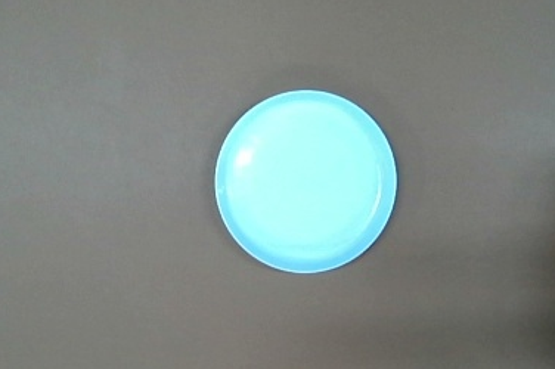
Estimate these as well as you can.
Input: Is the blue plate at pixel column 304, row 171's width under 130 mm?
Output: no
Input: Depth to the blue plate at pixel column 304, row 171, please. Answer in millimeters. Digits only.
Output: 596
